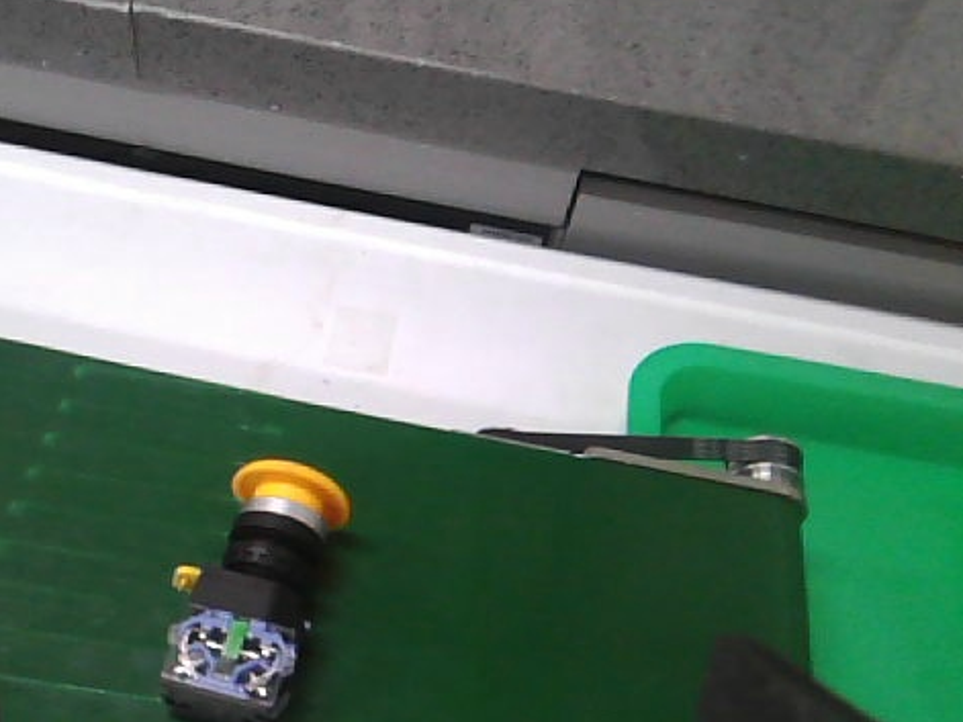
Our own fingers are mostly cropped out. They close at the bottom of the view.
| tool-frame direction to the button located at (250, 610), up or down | down |
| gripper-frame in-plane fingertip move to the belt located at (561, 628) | 2.5 inches to the right, 3.8 inches down |
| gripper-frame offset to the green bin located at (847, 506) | 8.2 inches to the right, 4.3 inches down, 11.9 inches forward |
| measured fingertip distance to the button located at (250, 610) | 6.7 inches |
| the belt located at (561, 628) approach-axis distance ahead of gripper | 7.1 inches |
